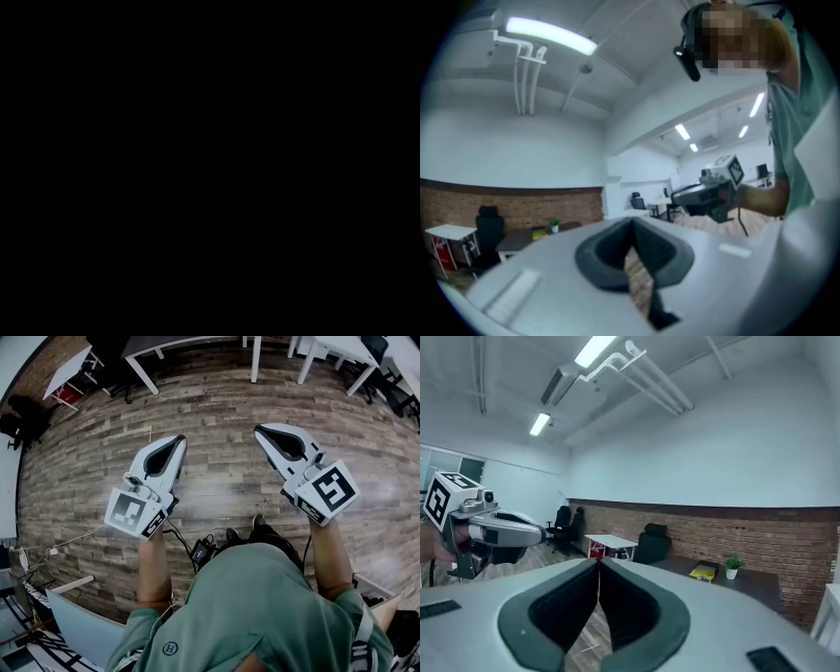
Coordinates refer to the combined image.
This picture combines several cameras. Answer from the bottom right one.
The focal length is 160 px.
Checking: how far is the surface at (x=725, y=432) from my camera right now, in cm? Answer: Maybe 162.3 centimetres.
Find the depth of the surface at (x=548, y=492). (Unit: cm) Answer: Somewhere near 412.0 centimetres.
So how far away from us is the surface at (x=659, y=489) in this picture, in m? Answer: Close to 2.236 metres.
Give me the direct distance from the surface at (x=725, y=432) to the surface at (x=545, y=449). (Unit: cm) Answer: That's roughly 430.9 centimetres.
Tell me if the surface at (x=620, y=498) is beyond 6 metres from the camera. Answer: no
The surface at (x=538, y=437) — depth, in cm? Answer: The surface at (x=538, y=437) sits about 370.9 centimetres away.
